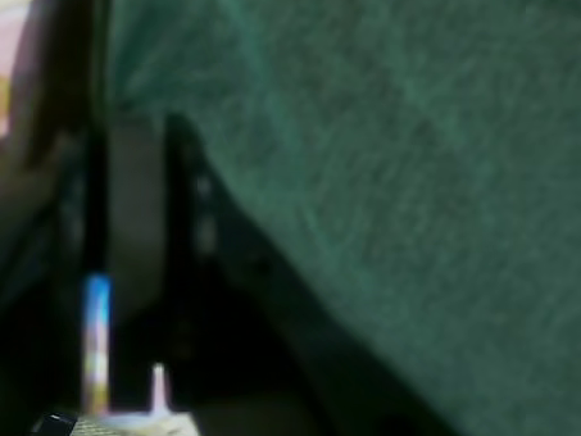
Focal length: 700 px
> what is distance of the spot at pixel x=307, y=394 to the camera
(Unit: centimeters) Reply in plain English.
Seen from the camera, the spot at pixel x=307, y=394 lies at a depth of 7.1 cm.
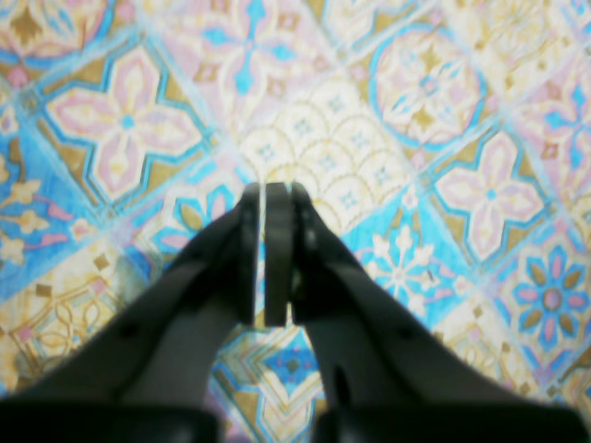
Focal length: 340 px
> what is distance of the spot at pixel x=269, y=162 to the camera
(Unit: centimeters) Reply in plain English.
Seen from the camera, the spot at pixel x=269, y=162 lies at a depth of 21.0 cm.
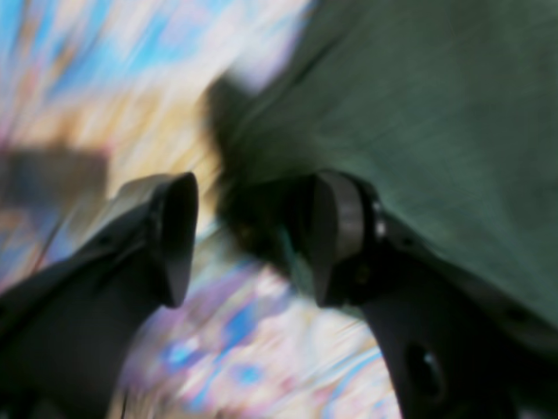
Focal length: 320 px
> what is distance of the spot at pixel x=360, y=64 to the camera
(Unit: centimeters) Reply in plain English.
Seen from the camera, the spot at pixel x=360, y=64 lies at a depth of 14.8 cm.
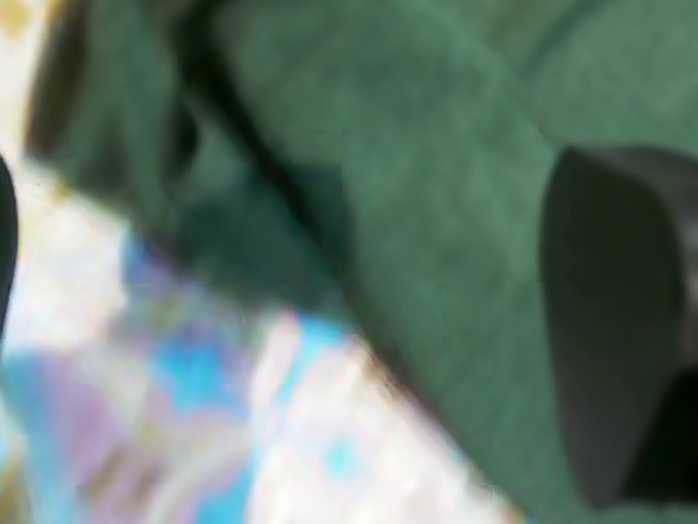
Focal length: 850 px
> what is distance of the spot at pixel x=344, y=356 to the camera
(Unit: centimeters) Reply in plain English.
Seen from the camera, the spot at pixel x=344, y=356 lies at a depth of 19.2 cm.
